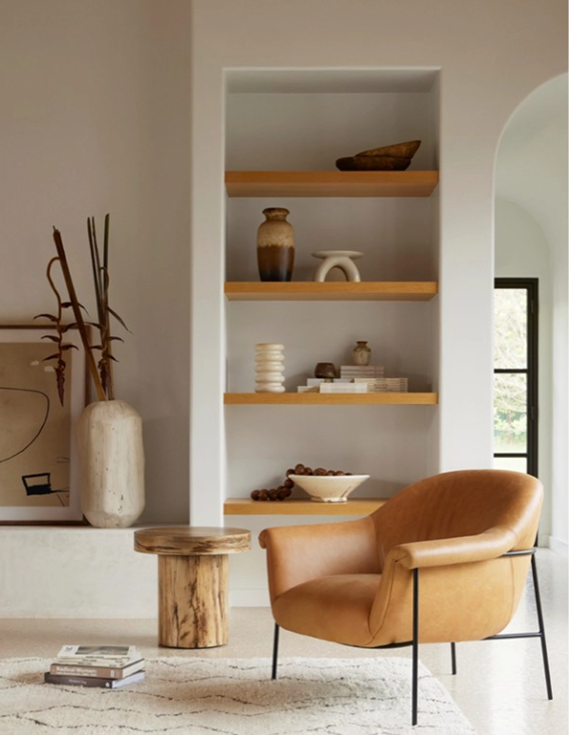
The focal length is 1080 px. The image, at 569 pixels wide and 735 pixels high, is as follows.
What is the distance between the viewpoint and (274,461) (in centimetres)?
573

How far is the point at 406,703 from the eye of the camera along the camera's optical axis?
3627 mm

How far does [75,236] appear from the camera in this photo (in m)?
5.84

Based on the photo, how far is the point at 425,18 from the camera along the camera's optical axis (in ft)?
17.7

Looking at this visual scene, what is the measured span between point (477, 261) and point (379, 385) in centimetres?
78

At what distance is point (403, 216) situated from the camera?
18.9 feet

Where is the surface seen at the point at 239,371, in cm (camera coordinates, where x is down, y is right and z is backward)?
(2, -24, -575)

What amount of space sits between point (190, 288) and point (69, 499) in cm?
129

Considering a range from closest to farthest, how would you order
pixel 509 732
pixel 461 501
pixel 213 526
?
pixel 509 732, pixel 461 501, pixel 213 526

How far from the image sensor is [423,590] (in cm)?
338

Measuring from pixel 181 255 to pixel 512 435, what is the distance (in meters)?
4.01

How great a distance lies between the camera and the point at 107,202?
5859mm

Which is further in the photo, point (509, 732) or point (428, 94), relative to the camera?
point (428, 94)

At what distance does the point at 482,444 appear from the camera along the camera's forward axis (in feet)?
17.6

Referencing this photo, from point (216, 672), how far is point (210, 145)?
2624 mm

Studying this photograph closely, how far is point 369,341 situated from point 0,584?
88.5 inches

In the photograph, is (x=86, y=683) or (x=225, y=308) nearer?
(x=86, y=683)

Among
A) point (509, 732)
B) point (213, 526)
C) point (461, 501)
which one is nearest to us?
point (509, 732)

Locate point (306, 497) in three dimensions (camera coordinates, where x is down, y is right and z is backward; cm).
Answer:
(68, 11, -568)

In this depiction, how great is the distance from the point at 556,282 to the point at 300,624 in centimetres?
549

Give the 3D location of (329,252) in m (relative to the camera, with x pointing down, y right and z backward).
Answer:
(-0.58, 0.23, -5.45)

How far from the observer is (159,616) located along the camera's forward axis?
464 centimetres

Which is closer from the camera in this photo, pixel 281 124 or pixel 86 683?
pixel 86 683
